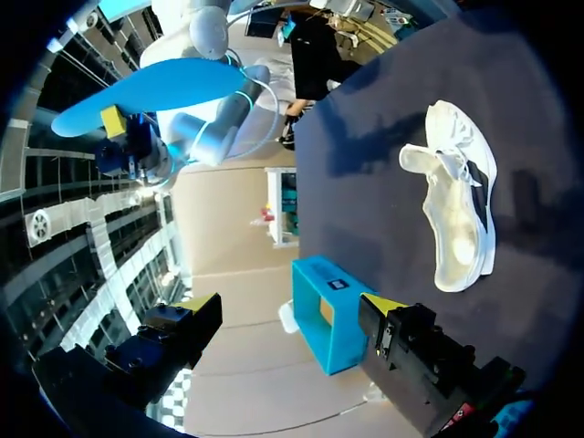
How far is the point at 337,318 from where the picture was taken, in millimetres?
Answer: 438 mm.
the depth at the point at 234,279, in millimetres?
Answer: 2686 mm.
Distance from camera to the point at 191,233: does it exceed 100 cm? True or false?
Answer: True.
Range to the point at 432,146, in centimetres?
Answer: 22.1 cm.
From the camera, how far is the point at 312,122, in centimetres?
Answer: 75.8 cm.
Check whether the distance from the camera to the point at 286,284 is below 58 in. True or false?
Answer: False.
